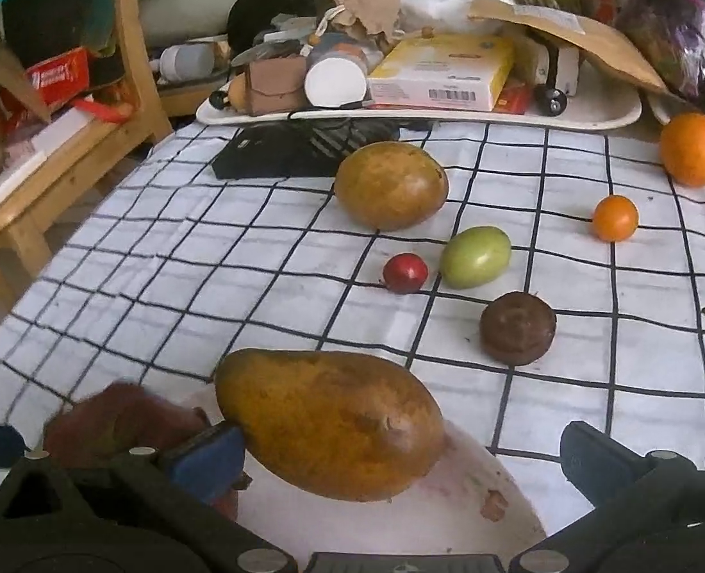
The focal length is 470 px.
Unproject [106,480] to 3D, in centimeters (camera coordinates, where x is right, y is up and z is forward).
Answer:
(-4.8, -3.6, 7.8)

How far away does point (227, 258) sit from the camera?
0.993ft

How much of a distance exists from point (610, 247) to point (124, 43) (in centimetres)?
83.8

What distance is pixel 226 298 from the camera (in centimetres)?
27.6

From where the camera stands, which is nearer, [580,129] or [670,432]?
[670,432]

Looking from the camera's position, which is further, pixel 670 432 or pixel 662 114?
pixel 662 114

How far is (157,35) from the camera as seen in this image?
0.84 metres

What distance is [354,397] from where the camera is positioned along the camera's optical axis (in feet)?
0.40

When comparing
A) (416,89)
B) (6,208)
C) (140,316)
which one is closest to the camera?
(140,316)

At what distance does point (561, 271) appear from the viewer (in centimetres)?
23.7

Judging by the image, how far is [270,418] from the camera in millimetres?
124

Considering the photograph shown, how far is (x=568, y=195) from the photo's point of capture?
28.1 centimetres

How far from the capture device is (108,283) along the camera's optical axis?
1.030 ft

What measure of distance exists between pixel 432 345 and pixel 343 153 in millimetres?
182

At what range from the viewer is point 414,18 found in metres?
0.42

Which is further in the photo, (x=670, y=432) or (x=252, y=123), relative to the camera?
(x=252, y=123)

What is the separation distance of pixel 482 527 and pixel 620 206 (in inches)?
7.46

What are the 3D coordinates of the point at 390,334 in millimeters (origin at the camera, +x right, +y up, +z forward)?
(18, -23, 232)

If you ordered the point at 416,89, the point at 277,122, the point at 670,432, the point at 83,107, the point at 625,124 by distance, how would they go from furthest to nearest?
the point at 83,107, the point at 277,122, the point at 416,89, the point at 625,124, the point at 670,432

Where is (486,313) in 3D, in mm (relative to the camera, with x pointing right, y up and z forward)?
(59, -12, 209)

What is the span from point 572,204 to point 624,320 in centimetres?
9.8

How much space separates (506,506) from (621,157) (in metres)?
0.27

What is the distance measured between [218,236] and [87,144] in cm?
53.8
